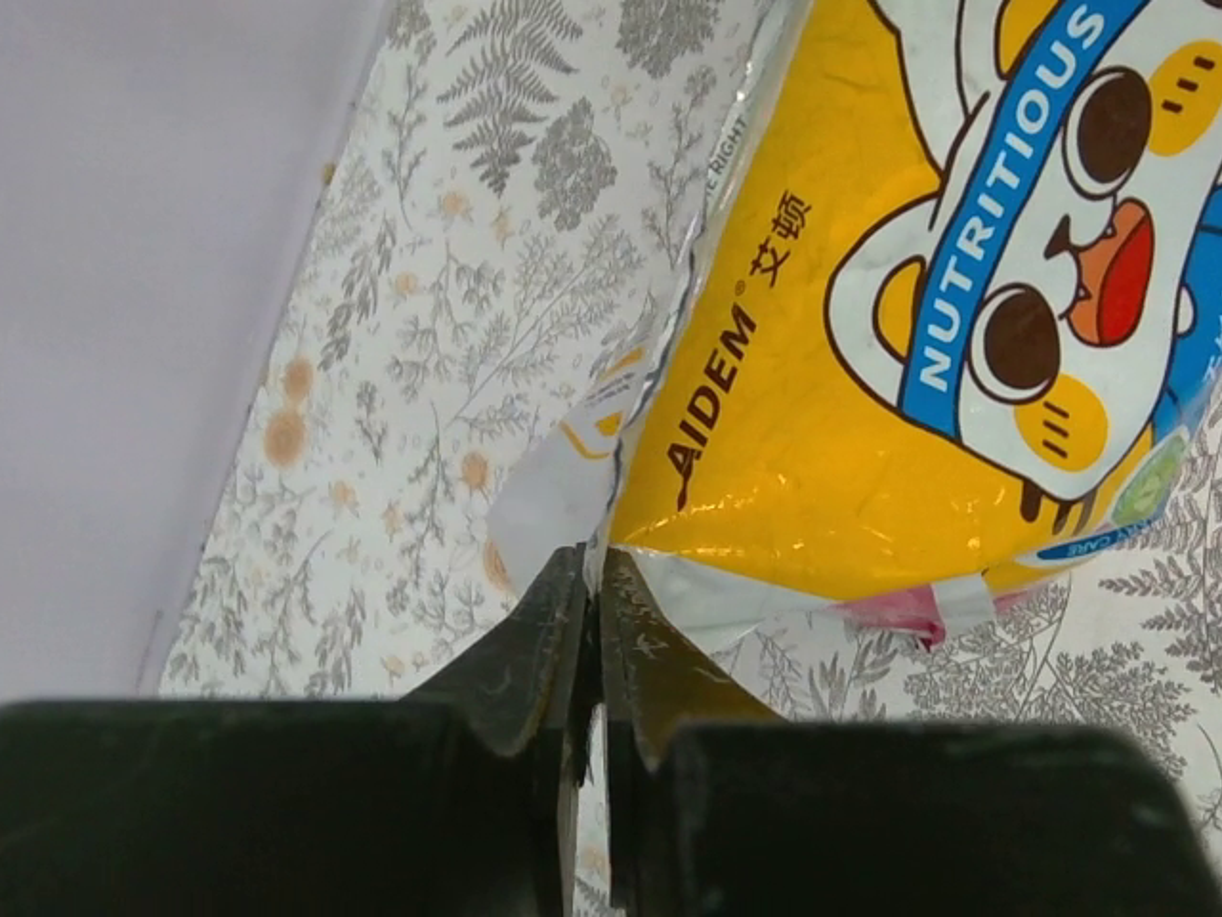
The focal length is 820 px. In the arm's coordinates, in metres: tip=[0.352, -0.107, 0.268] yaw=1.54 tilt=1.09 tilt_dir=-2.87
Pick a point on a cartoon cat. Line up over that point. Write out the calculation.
Cartoon cat: at (1047, 300)
Spot straight below the gripper: (875, 575)
Gap right in the picture: about 0.075 m
Gap up in the picture: about 0.054 m
Picture right, in the arm's axes = (cos(yaw), sin(yaw)) = (cos(1.54), sin(1.54)) = (0.031, 1.000)
Picture up, in the arm's axes = (-sin(yaw), cos(yaw)) = (-1.000, 0.031)
Move = gap right * picture right + gap up * picture up = 0.075 * (0.031, 1.000) + 0.054 * (-1.000, 0.031) = (-0.052, 0.077) m
Goal = tip + move = (0.352, -0.107) + (-0.052, 0.077) = (0.300, -0.030) m
Length of the move = sqrt((-0.052)^2 + 0.077^2) = 0.093 m
Lined up to begin with (within 0.02 m)? 0.093 >= 0.02, so no
